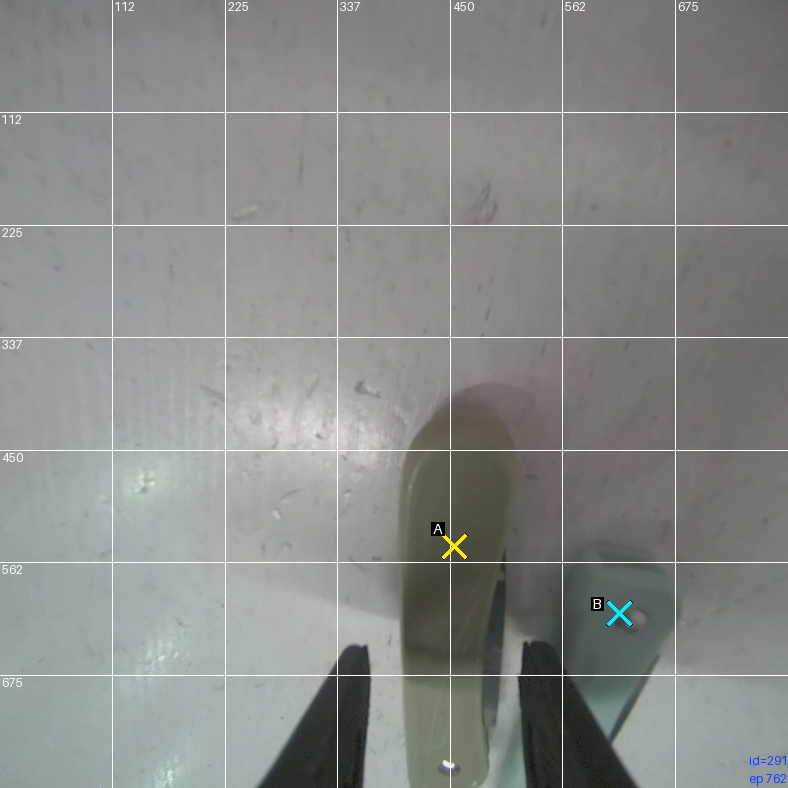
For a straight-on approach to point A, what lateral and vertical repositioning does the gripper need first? right by 0.00 metres, then up by 0.03 metres
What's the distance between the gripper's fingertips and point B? about 0.04 metres
